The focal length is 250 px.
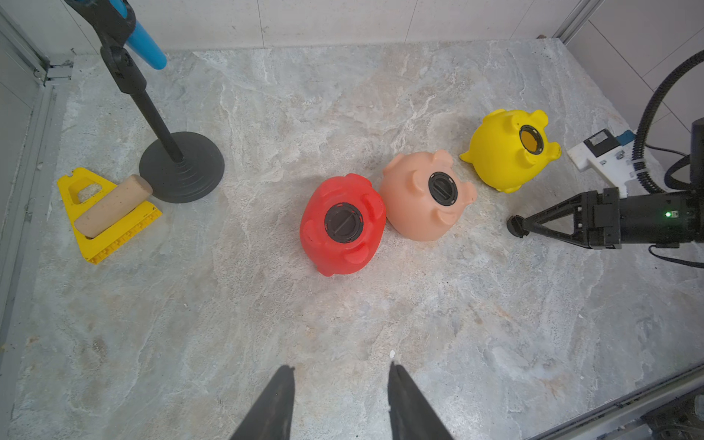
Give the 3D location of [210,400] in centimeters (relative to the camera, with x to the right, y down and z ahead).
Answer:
(-15.7, 18.7, 26.0)

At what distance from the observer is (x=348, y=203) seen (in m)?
0.28

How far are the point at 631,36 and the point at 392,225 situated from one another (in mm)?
737

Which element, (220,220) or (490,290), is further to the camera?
(490,290)

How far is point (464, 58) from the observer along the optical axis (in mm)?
588

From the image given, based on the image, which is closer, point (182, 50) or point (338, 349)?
point (338, 349)

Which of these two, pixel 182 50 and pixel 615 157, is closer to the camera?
pixel 615 157

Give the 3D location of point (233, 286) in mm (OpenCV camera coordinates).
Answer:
(-153, 80, 311)

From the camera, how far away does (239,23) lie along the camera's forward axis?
1.567 feet

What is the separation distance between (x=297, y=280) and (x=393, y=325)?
0.14m

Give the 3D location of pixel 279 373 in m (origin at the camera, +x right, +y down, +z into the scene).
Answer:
(-0.026, 0.053, 0.088)

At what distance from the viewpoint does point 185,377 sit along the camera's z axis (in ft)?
0.87

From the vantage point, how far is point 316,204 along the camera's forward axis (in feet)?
0.93

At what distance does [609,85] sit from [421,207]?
0.71m

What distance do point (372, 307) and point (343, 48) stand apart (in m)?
0.49

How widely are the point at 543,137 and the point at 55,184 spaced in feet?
2.31

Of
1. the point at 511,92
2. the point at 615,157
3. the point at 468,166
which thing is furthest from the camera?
the point at 511,92

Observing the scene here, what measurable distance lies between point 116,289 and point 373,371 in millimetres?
327

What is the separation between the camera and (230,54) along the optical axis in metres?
0.47

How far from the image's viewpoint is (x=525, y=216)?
434 mm

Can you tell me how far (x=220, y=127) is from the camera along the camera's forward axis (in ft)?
1.33

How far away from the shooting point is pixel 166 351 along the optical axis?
27.1 cm

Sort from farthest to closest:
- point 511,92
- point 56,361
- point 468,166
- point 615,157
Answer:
point 511,92
point 468,166
point 615,157
point 56,361
